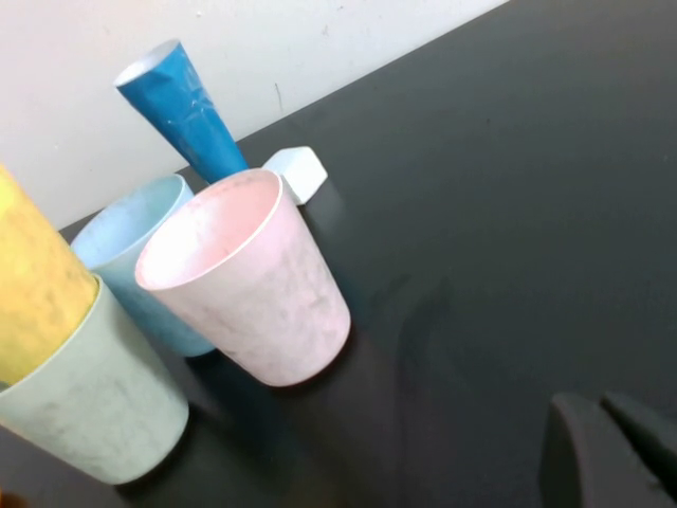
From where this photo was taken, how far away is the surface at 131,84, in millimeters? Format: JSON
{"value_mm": 330}

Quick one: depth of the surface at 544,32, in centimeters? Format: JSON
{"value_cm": 36.9}

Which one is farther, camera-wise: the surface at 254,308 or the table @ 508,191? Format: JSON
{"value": "table @ 508,191"}

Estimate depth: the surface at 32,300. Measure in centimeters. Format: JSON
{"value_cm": 22.0}

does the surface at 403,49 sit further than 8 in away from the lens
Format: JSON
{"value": true}

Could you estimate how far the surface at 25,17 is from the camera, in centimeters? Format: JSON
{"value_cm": 45.3}

